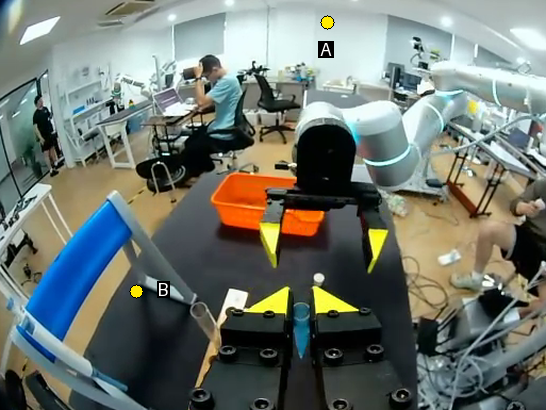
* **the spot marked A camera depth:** 357 centimetres
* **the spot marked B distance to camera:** 45 centimetres
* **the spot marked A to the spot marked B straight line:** 534 centimetres
